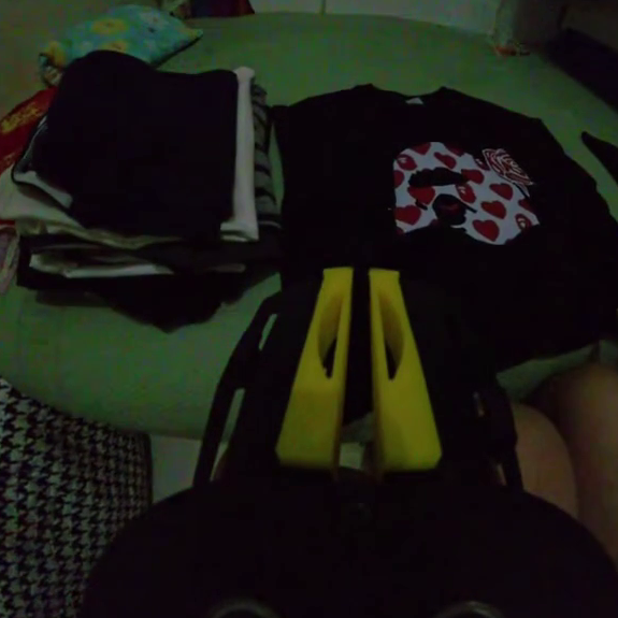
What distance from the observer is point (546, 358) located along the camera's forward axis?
1.296 ft

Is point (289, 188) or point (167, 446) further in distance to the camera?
point (167, 446)

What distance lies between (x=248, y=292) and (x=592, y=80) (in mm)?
2217

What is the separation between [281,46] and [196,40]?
61.5 centimetres

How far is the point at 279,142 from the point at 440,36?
148.5 centimetres

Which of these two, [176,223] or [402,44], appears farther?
[402,44]

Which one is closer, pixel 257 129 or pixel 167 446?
pixel 257 129

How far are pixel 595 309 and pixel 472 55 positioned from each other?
1397mm

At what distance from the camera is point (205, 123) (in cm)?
43.6

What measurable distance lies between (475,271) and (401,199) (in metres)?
0.196

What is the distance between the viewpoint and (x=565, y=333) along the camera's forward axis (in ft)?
1.267

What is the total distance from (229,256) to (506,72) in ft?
4.814

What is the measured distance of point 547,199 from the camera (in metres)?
0.501

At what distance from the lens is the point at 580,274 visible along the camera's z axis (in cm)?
41.9

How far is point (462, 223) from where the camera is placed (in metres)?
0.492

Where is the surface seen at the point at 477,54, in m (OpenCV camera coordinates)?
(0.787, -1.284, 1.004)

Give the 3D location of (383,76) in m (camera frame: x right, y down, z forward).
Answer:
(0.216, -0.772, 0.798)

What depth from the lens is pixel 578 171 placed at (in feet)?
1.646

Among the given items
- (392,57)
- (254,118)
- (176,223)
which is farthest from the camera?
(392,57)

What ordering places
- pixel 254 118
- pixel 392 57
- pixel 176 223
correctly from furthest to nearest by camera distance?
pixel 392 57, pixel 254 118, pixel 176 223

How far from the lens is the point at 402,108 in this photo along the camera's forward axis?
664 mm

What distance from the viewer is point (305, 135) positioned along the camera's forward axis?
61.4 cm

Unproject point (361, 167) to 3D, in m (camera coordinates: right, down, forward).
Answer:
(0.100, -0.288, 0.563)
